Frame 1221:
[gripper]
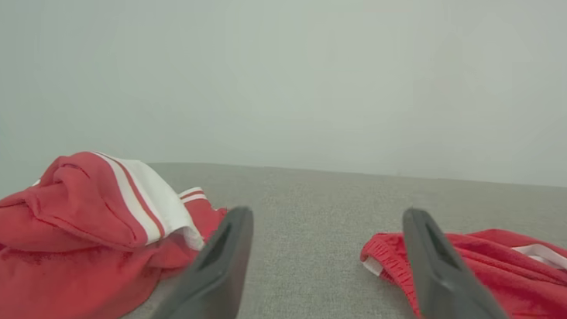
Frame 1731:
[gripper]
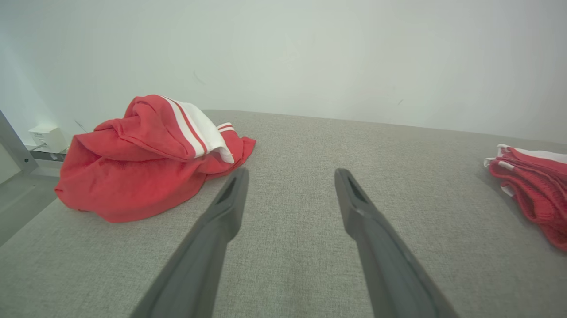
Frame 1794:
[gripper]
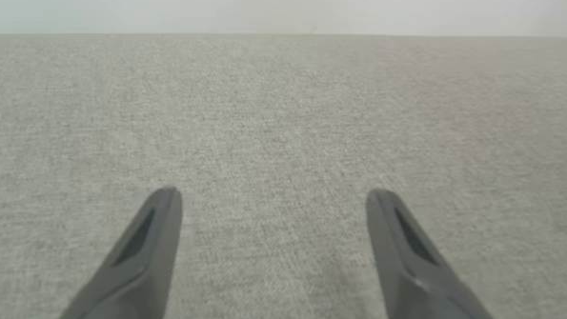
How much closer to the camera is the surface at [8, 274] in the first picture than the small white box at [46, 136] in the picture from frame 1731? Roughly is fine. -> 51 cm.
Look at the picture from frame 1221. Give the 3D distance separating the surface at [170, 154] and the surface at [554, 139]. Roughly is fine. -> 68 cm.
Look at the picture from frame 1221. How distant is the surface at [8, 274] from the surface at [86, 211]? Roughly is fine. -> 5 cm.
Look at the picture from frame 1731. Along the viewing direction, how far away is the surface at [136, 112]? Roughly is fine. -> 20 cm.
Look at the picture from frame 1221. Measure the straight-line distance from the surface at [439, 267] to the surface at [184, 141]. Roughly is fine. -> 64 cm.
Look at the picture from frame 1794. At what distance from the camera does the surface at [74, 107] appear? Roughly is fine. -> 17 cm.
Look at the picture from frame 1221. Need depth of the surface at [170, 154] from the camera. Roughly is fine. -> 70 cm.
